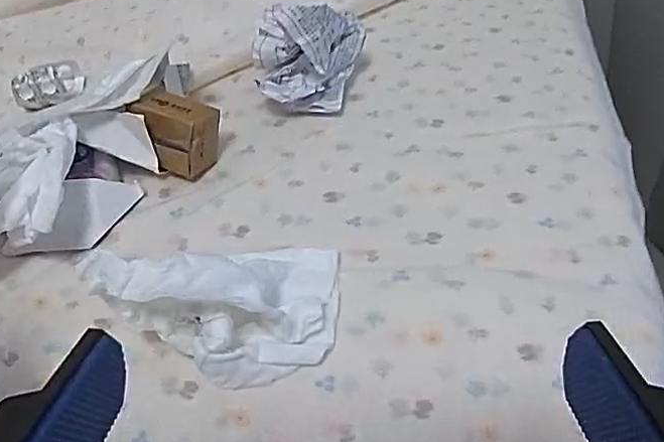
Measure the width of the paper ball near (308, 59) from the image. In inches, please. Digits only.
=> 2.5
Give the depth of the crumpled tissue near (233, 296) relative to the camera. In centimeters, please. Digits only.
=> 21.5
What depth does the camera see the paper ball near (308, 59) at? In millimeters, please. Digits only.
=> 356
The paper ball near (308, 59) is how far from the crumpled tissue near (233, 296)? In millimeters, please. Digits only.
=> 178
